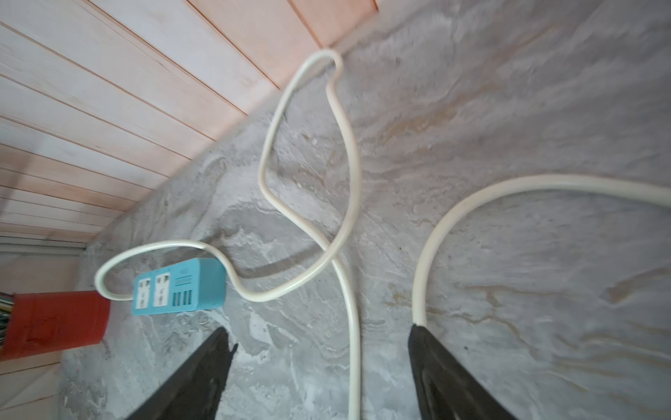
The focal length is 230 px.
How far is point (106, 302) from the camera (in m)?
0.447
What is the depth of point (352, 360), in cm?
16.3
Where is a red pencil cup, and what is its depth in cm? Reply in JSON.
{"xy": [54, 321], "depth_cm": 38.2}
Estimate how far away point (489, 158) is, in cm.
14.3
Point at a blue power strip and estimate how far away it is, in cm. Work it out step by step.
Position in the image: (185, 286)
Edge pixels: (176, 264), (181, 311)
Span in the image = √((181 − 176)² + (311 − 264)²) = 47 px
Actual span ≈ 5.1 cm
Depth = focal length × actual span ÷ span in the image = 230 × 5.1 ÷ 47 = 25.0 cm
